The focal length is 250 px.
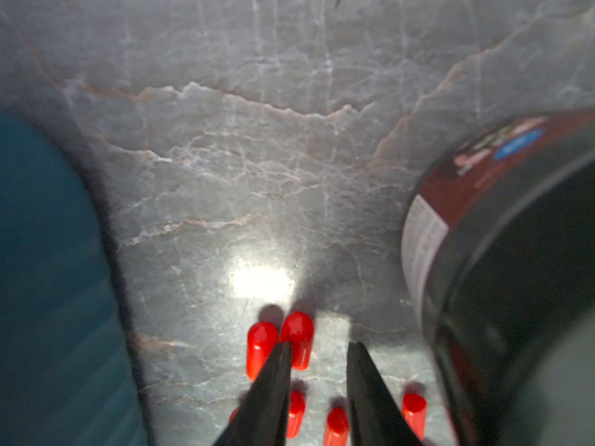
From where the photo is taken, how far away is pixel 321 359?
105 mm

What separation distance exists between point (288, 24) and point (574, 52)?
7.4 cm

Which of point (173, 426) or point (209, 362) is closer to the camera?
point (209, 362)

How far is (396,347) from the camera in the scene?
95 mm

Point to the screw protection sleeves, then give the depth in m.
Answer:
(298,335), 0.097 m

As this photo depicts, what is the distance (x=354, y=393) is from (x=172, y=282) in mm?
80

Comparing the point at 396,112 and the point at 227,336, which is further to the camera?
the point at 227,336

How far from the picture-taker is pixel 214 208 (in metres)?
0.093

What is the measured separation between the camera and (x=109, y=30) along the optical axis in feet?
0.264

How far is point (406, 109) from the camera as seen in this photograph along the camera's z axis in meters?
0.069

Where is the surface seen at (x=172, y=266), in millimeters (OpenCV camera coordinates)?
(-50, 16, 105)

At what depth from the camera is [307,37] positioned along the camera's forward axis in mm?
69

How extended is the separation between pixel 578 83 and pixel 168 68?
115 mm

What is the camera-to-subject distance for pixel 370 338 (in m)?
0.096

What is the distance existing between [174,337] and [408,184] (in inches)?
4.55

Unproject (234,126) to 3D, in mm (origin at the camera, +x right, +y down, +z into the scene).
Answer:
(-20, -29, 81)

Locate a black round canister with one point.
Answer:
[468, 174]

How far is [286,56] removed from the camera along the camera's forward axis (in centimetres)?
7.1

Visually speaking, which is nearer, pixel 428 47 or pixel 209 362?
pixel 428 47
